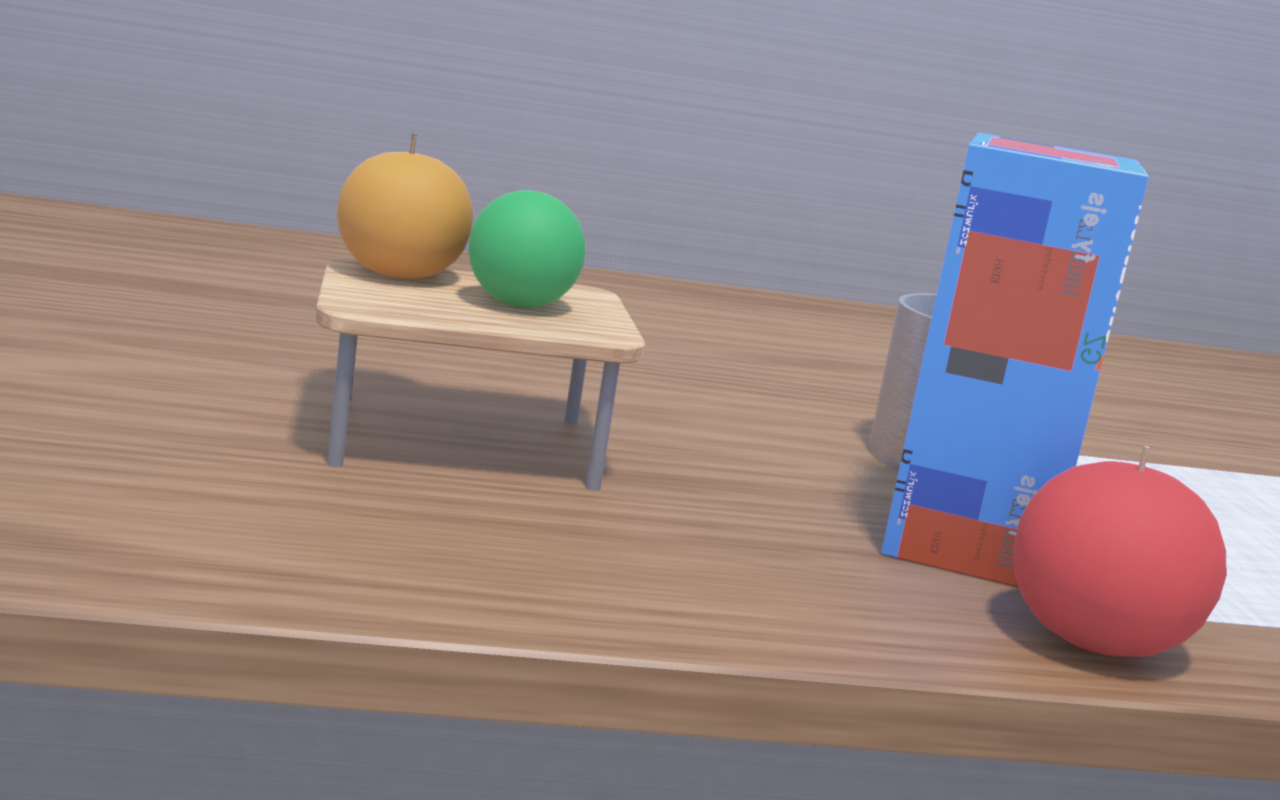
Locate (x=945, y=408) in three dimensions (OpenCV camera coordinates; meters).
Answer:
(0.136, 0.004, 0.648)

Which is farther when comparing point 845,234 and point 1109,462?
point 845,234

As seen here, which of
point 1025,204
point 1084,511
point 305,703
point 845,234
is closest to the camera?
point 305,703

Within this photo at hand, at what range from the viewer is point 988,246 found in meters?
0.63

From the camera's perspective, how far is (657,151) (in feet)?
3.90

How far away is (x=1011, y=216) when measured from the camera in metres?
0.62

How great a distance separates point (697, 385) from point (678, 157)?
1.122 ft

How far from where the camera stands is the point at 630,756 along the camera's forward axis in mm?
1351

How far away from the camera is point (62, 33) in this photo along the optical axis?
110.8 cm

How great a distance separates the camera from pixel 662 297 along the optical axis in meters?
1.14

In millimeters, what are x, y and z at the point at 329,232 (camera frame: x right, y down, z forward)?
(-251, -135, 1176)

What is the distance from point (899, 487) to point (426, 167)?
0.27 metres

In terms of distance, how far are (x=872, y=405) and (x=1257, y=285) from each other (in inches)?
21.48

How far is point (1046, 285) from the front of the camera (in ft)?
2.05

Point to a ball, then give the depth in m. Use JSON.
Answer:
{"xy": [526, 249], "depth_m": 0.679}

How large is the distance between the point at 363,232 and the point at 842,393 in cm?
36.5

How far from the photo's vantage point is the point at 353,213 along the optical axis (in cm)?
70.4

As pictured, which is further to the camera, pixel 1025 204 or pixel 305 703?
pixel 1025 204
